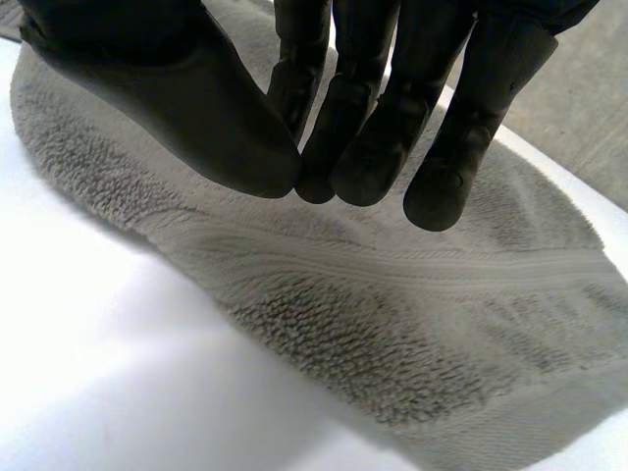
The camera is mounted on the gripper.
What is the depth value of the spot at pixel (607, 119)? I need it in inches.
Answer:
21
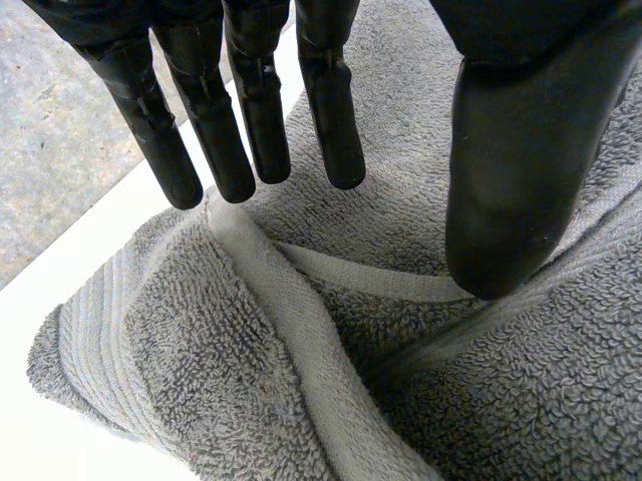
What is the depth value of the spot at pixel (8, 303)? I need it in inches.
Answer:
18
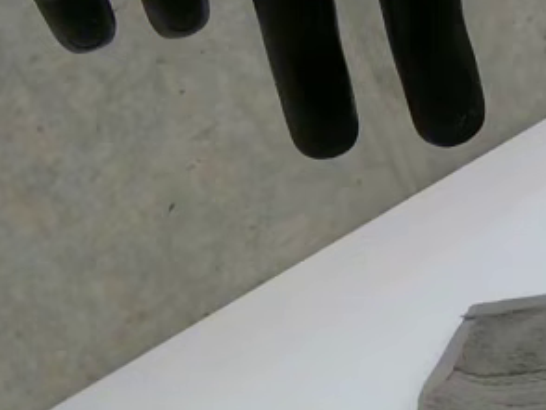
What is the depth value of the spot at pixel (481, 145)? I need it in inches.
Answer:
28
